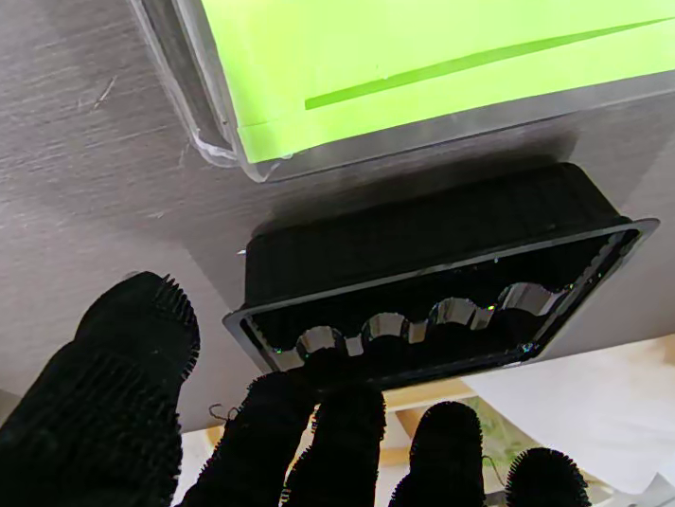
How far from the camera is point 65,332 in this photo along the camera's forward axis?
241 millimetres

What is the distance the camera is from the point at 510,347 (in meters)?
0.274

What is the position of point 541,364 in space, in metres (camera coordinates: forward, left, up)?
(0.484, -0.182, -0.101)

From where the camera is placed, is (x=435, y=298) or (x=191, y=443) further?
(x=191, y=443)

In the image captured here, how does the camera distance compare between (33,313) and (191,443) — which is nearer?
(33,313)

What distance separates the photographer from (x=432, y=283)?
210 mm

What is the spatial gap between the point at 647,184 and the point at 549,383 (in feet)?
0.943

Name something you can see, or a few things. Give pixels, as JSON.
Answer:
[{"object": "bright green sheet", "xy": [468, 7]}]

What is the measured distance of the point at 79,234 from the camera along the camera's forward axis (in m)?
0.177

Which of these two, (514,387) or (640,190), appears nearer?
(640,190)

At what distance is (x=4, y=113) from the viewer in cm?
12.6

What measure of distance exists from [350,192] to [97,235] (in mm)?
93

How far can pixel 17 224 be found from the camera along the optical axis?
164 millimetres

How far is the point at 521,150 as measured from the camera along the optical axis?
0.624 ft

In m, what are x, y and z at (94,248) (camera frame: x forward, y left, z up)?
(0.187, 0.092, 0.002)

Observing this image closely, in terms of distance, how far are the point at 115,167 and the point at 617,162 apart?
184 mm

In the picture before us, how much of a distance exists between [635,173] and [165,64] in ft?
0.621

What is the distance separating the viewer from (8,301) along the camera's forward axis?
8.13 inches
